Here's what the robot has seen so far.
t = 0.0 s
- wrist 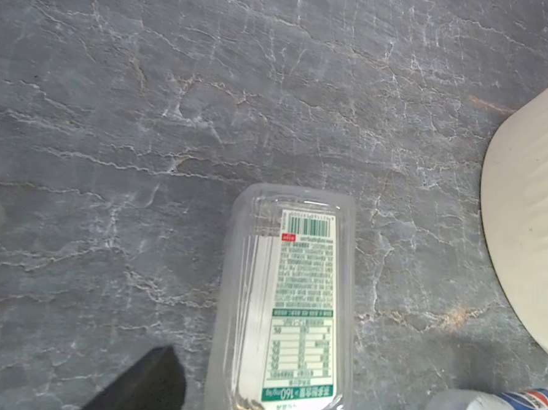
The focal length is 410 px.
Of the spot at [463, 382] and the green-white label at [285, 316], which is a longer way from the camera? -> spot at [463, 382]
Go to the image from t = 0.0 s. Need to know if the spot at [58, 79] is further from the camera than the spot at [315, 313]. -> Yes.
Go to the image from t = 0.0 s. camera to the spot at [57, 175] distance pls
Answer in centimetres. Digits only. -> 23.8
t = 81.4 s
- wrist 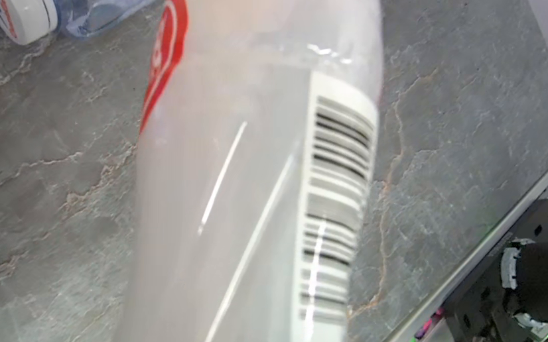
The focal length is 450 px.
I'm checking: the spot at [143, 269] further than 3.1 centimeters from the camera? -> Yes.
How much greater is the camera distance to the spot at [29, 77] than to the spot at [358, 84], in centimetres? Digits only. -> 13.1
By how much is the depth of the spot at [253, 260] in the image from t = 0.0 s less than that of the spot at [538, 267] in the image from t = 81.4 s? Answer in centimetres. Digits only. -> 21.8
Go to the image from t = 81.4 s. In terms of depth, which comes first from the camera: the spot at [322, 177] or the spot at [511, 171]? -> spot at [322, 177]
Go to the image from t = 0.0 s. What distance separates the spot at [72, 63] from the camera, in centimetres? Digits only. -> 25.2
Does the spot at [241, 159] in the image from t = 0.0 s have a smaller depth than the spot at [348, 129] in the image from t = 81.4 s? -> No.
